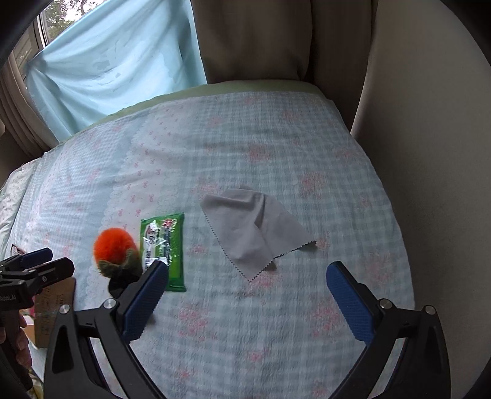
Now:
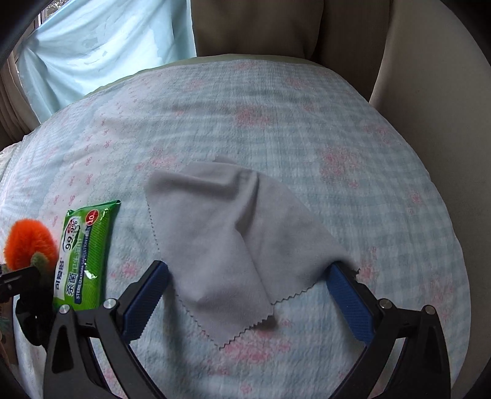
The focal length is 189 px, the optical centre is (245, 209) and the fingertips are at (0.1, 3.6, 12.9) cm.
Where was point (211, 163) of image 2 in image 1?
[238, 189]
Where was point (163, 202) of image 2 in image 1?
[214, 212]
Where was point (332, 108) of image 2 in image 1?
[313, 140]
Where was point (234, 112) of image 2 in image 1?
[247, 150]
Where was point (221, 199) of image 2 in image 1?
[246, 209]
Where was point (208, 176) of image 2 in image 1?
[238, 198]
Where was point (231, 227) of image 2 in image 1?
[252, 223]
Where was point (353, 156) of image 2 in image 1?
[321, 178]
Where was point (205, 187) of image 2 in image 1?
[237, 203]
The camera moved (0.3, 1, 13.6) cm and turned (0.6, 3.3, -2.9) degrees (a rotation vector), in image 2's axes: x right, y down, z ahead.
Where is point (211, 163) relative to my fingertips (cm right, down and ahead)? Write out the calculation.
Match in image 1: (238, 189)
Lens distortion: small
Without the rotation = (238, 189) rotated by (-0.6, -3.3, 2.9) degrees = (228, 190)
Shift in y = 190 − 163 = 27 px
Pixels from centre = 190 − 209 = -19 px
Depth = (focal length × move down − pixels from centre × move ahead) / shift = (189 × 1 − (-19) × 13.6) / 27 = (189 − (-258.4)) / 27 = 447.4 / 27 = 16.6 cm
Right of the camera ≈ -3.1 cm
Down from the camera ≈ -4.3 cm
From the fingertips = (right, down, depth) − fingertips = (-3.1, -4.3, 16.6) − (0.1, 3.6, 12.9) = (-3.2, -7.9, 3.7) cm
Between the fingers? no
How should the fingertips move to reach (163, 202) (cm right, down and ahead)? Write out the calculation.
Match in image 1: (214, 212)
Lens distortion: too large to triangulate
Depth ≈ 14.2 cm
Right of the camera ≈ -6.7 cm
Down from the camera ≈ -0.6 cm
From the fingertips = (right, down, depth) − fingertips = (-6.7, -0.6, 14.2) − (0.1, 3.6, 12.9) = (-6.8, -4.2, 1.3) cm
Between the fingers? no
